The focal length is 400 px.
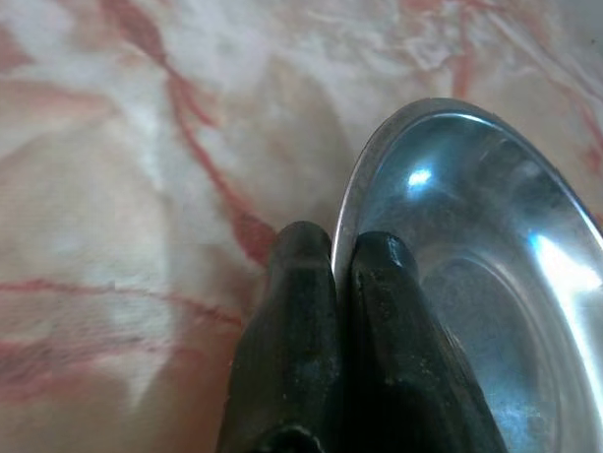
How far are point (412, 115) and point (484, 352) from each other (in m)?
0.101

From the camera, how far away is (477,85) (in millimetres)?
267

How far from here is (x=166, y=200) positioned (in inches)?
4.83

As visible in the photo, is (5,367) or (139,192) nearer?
(5,367)

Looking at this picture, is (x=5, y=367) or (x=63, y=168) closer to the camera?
(x=5, y=367)

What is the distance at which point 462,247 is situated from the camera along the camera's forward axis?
17.4 centimetres

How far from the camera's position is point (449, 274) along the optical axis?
16.5 centimetres

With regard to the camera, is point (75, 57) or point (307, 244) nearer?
point (307, 244)

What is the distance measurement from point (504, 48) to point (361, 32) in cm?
17.2

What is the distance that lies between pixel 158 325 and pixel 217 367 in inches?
0.78

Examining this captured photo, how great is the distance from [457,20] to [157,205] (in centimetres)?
28.2

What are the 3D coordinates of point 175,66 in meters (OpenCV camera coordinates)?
(-0.046, -0.058, 0.146)

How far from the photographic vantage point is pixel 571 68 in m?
0.394

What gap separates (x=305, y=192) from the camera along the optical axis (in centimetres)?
15.1

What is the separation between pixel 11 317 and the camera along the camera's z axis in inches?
3.62

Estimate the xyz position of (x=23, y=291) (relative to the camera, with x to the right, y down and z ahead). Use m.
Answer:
(-0.066, 0.015, 0.095)

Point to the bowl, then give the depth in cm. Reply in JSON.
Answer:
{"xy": [501, 289], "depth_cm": 18.3}

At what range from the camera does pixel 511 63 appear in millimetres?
316
